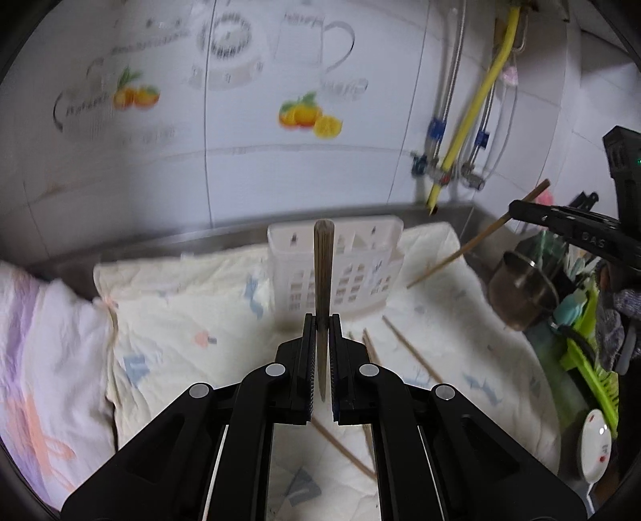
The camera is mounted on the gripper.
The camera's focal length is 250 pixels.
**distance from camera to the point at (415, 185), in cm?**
48.0 centimeters from the camera.

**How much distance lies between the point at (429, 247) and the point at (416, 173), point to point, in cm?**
approx 18.0 centimeters

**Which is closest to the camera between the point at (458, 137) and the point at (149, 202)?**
Should be the point at (149, 202).

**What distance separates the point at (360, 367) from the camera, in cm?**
The point at (360, 367) sits about 7.6 centimeters away.

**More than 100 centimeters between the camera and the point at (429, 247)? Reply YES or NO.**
NO

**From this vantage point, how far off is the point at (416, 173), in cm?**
The depth is 45.2 centimeters.

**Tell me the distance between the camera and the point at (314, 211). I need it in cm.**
Somewhere near 41.9 centimeters.

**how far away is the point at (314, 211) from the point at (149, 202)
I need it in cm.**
roughly 27.1 centimeters

